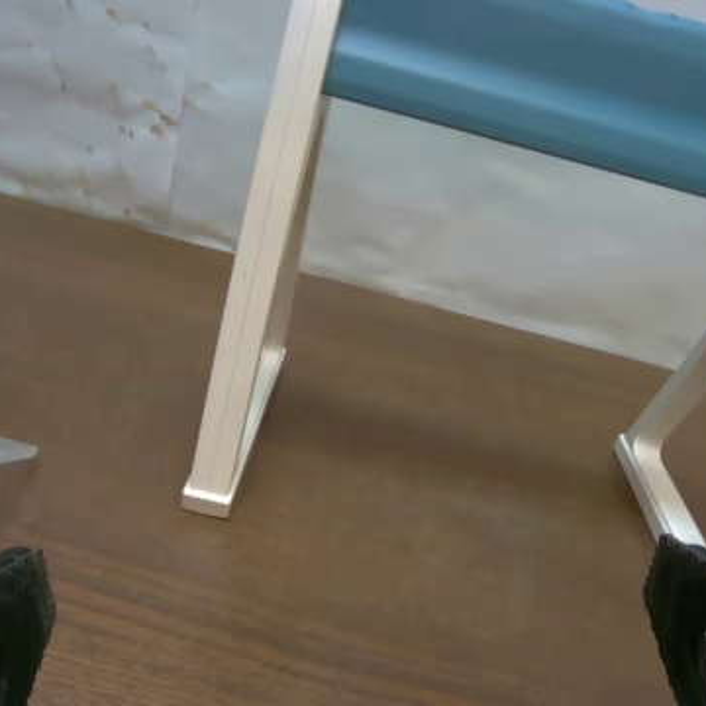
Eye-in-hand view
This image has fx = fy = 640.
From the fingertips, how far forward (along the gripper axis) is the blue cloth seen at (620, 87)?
Approximately 23.5 cm

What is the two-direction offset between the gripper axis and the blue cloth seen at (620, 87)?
Right by 11.4 cm, then up by 4.5 cm

